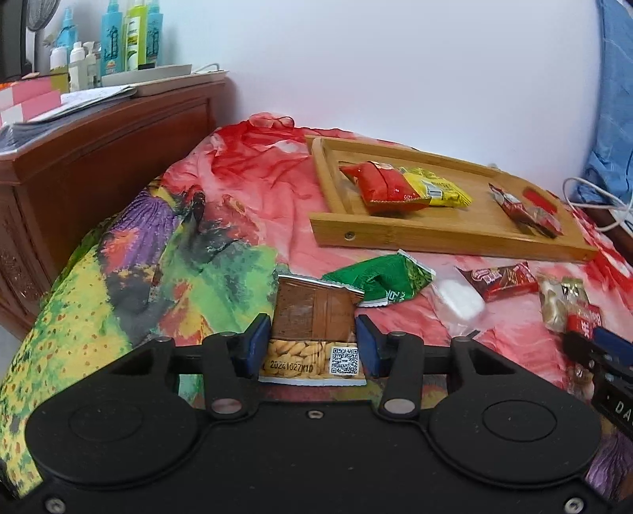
Give me the range from the camera to pixel (324,223).
Answer:
Roughly 0.21 meters from the viewpoint.
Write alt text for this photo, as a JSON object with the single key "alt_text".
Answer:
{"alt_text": "A black robotic gripper holds a brown snack packet over a colourful bedspread, with more snacks scattered nearby and on a wooden tray."}
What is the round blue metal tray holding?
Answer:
The tray is actually wooden and rectangular, and it holds a few snack packets.
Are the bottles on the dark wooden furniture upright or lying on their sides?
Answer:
The bottles are standing upright.
